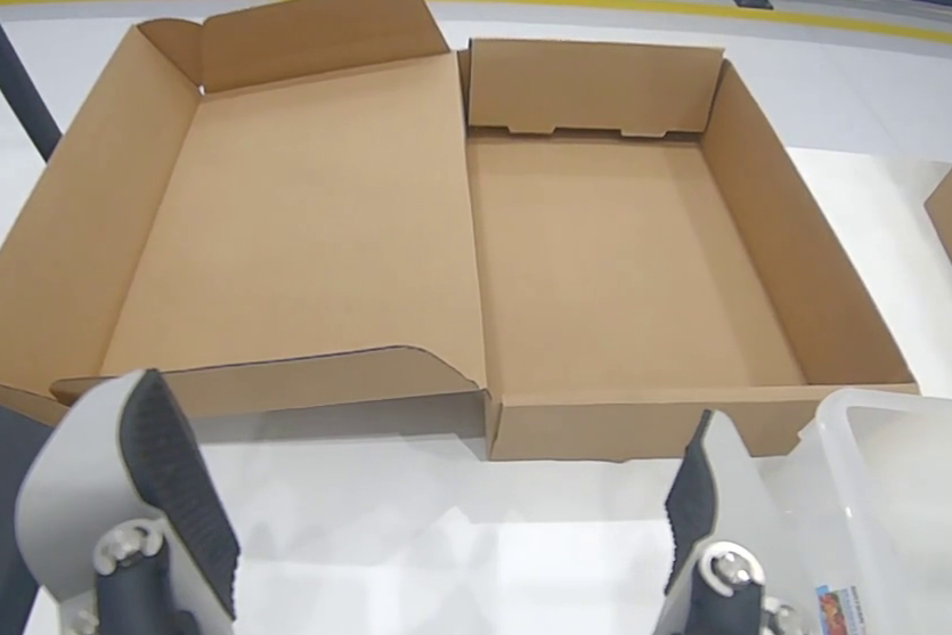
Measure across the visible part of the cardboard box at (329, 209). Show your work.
Actual size ≈ 45.9 cm
Edge pixels: (37, 185), (844, 253)
Size in pixels = √((844 - 37)² + (253 - 185)²) = 810 px
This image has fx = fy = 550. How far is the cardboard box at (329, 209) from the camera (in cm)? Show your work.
Distance from the camera = focal length · actual size / size in pixels = 550 · 45.9 / 810 = 31.2 cm
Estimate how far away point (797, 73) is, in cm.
128.2
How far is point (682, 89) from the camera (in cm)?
41.9
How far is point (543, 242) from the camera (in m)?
0.389
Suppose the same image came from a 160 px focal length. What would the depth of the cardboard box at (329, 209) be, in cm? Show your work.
Distance from the camera = focal length · actual size / size in pixels = 160 · 45.9 / 810 = 9.1 cm
